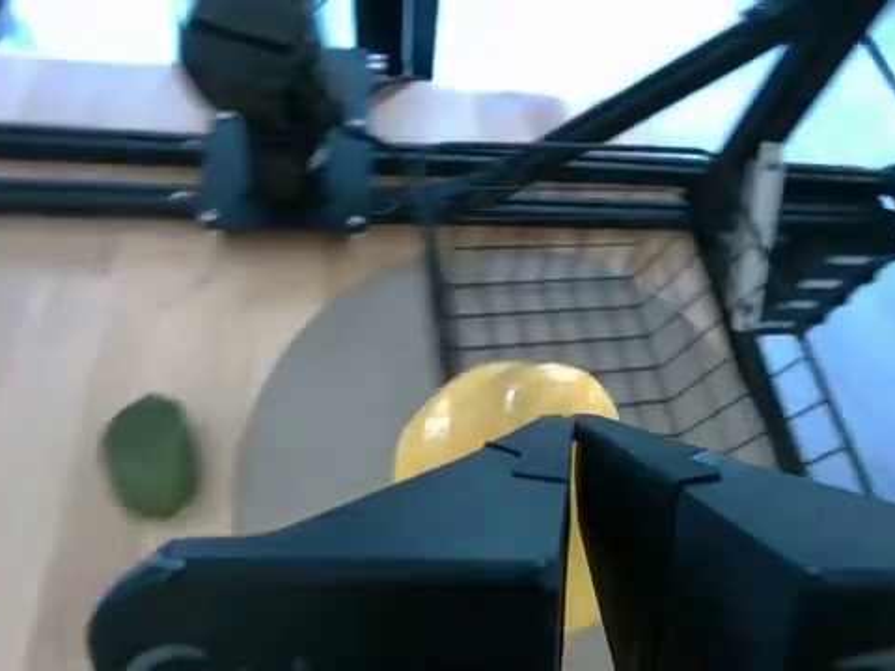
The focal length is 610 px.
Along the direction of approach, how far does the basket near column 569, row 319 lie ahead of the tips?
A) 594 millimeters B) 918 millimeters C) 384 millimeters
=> C) 384 millimeters
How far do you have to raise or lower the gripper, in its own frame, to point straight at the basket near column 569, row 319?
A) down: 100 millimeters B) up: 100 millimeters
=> A) down: 100 millimeters
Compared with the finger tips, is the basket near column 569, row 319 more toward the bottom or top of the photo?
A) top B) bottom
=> A) top
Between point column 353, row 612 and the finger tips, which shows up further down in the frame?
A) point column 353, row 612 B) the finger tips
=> A) point column 353, row 612
